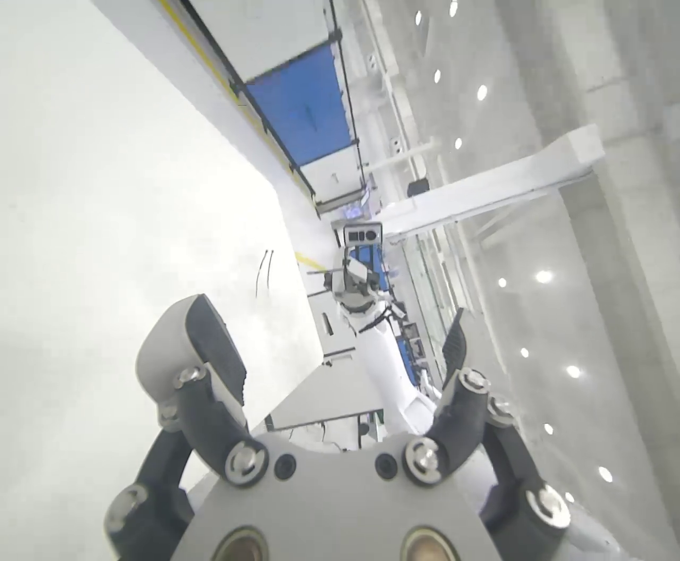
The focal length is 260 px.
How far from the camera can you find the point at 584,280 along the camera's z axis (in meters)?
2.800

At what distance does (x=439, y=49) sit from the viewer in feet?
12.587

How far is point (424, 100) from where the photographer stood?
4456 mm

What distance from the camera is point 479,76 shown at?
3.268m

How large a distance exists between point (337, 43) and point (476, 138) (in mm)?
2857

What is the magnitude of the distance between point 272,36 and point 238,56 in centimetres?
27.8

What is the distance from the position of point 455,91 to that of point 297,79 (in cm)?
324.5

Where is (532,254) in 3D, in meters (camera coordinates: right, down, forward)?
(2.813, -0.587, 3.405)

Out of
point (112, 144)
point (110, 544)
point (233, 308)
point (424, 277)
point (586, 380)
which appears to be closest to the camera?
point (110, 544)

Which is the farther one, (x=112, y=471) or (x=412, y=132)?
(x=412, y=132)

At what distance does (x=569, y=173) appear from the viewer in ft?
7.706

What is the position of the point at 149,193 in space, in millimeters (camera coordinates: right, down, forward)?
(-233, -129, 300)

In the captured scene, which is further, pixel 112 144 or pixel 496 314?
pixel 496 314

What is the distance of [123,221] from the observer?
25.8cm

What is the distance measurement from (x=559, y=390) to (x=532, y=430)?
117.9 centimetres

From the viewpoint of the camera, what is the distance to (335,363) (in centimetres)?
137.2

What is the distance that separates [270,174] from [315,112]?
2.397 ft

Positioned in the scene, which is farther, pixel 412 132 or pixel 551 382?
pixel 412 132

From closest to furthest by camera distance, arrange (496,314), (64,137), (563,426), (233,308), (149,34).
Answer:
1. (64,137)
2. (233,308)
3. (149,34)
4. (563,426)
5. (496,314)

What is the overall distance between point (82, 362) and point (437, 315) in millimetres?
5545

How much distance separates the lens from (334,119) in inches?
92.97

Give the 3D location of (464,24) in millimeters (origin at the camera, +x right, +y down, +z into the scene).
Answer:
(1816, -3799, 3245)

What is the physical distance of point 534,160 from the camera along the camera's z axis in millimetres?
2628
